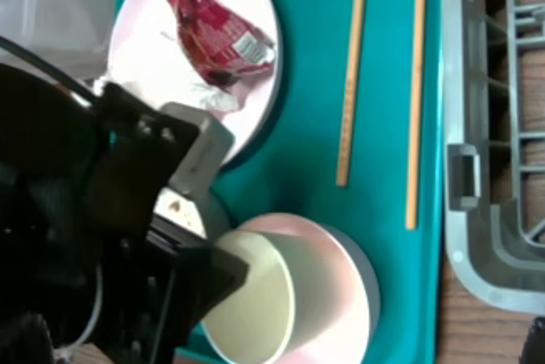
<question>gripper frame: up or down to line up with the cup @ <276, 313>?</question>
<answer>down</answer>
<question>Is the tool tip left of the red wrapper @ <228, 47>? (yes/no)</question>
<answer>no</answer>
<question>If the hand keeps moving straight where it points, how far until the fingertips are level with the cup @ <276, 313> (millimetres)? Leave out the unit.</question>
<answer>160</answer>
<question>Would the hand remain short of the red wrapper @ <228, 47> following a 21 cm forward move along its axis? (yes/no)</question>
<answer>yes</answer>
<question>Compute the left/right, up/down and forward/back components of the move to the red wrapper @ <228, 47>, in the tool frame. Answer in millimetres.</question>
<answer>45 left / 31 down / 338 forward</answer>
